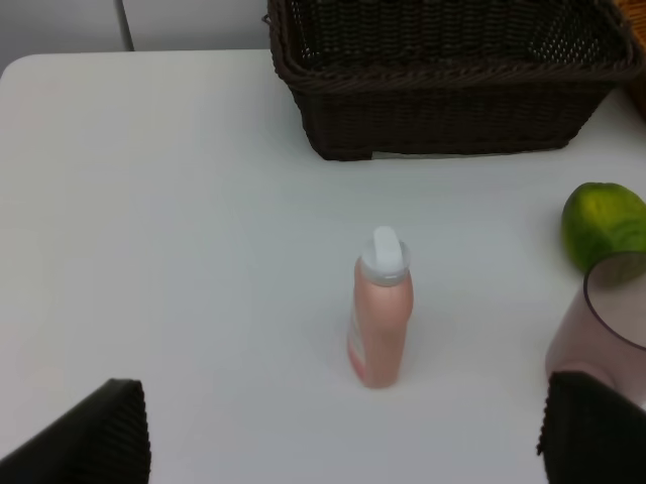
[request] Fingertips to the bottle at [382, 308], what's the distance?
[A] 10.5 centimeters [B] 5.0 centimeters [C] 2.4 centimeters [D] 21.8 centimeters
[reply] [D]
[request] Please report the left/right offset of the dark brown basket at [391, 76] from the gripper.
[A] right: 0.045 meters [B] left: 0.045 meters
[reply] [A]
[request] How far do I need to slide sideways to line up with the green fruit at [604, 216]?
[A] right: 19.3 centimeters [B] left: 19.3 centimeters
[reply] [A]
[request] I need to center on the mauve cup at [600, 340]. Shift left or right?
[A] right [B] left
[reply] [A]
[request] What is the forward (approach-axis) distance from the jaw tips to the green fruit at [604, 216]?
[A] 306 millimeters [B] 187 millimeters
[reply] [A]
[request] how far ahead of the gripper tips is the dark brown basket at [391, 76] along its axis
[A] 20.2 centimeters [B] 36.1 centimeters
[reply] [B]
